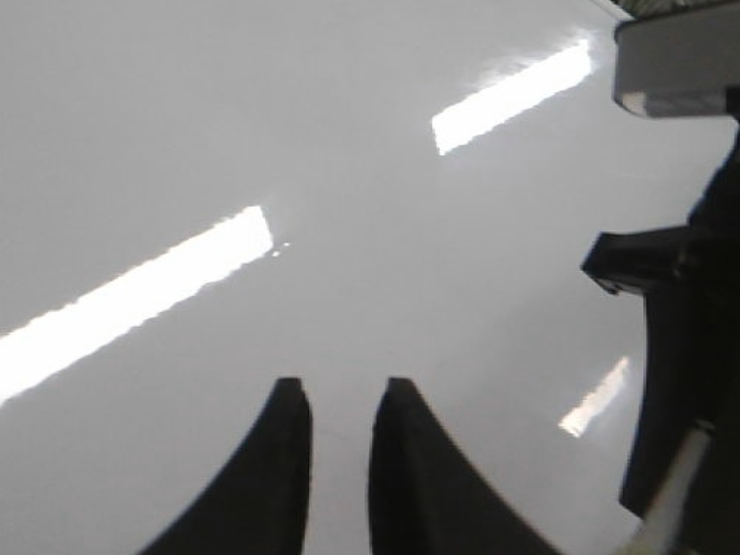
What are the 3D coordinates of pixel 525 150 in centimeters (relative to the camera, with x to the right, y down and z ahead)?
(11.7, -9.6, 54.4)

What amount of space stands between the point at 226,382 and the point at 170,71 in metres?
0.238

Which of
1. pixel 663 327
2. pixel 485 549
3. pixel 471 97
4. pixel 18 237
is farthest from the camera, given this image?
pixel 471 97

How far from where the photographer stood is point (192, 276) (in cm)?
39.7

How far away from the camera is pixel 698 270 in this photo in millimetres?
239

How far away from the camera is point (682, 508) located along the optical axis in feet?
0.699

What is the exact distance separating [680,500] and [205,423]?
0.215 metres

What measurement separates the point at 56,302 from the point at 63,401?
0.055 meters

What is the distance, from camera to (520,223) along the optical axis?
1.624 ft

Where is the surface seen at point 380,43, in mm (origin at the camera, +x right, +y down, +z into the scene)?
(8, -189, 573)

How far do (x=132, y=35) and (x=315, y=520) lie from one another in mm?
352

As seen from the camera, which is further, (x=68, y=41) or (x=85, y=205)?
(x=68, y=41)

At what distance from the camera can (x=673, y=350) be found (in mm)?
231

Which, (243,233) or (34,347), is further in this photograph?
(243,233)

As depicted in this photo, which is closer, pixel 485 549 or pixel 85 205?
pixel 485 549

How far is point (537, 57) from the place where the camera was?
624 millimetres

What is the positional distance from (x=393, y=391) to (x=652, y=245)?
18.6cm

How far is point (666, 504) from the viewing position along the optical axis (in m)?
0.216

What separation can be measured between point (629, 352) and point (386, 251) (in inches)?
6.29

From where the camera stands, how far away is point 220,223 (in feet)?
1.388

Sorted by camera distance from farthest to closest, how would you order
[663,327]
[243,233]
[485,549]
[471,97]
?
1. [471,97]
2. [243,233]
3. [663,327]
4. [485,549]

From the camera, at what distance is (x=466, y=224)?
0.479 meters

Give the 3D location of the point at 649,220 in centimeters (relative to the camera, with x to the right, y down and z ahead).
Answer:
(20.3, -4.2, 53.6)
